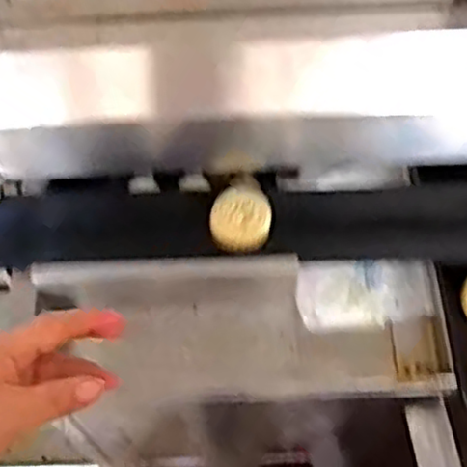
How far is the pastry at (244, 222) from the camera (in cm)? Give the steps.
Edge pixels: (240, 184), (240, 252)
True span: about 8.2 cm
Span in pixels = 252 - 184 = 68 px
Focal length: about 710 px
Depth = focal length * true span / span in pixels = 710 * 8.2 / 68 = 85.6 cm
